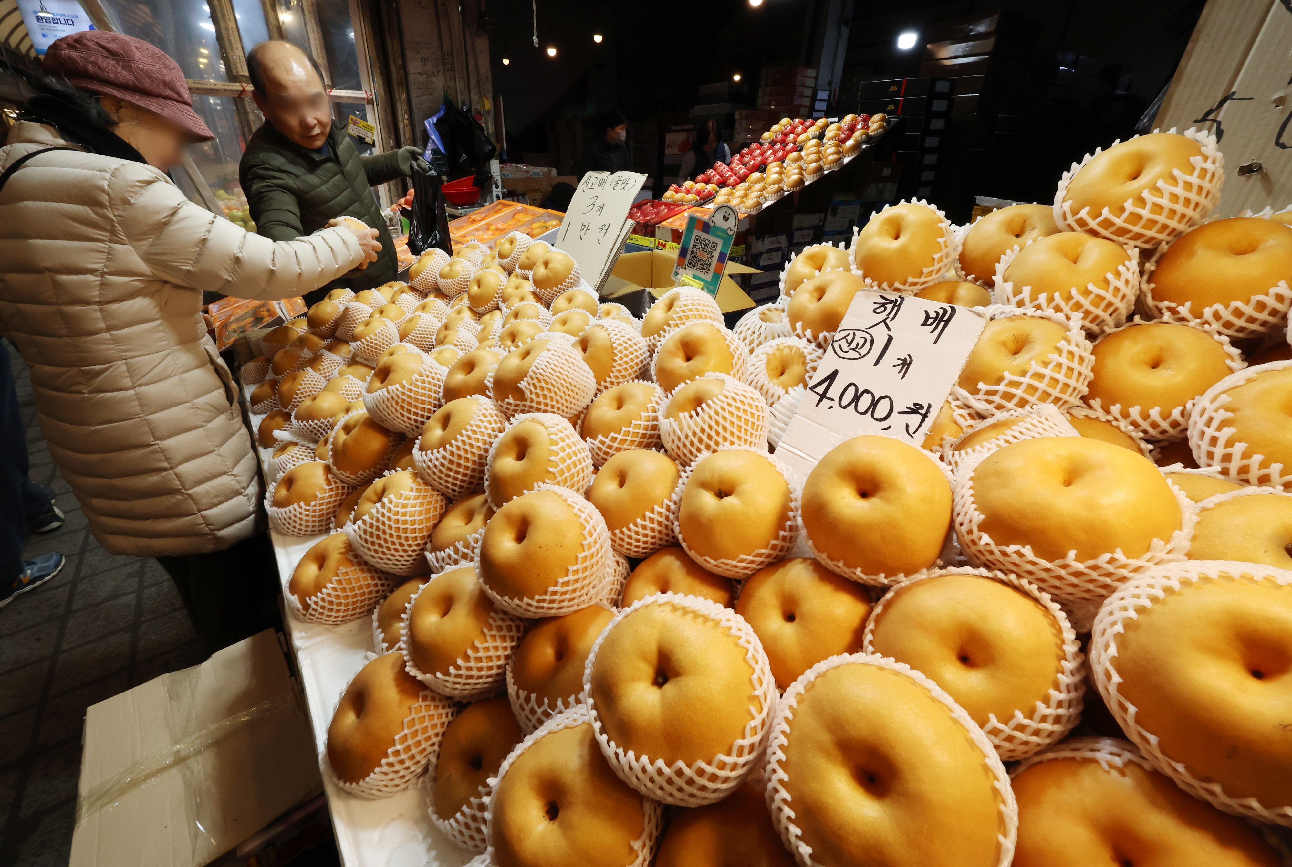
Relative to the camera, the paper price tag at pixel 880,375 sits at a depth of 22 in.
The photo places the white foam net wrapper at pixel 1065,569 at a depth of 15 in.
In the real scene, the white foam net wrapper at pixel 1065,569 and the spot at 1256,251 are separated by 12 in, point to point.
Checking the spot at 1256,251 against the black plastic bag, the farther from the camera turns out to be the black plastic bag.
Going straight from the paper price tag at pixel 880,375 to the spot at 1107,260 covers 7 in.
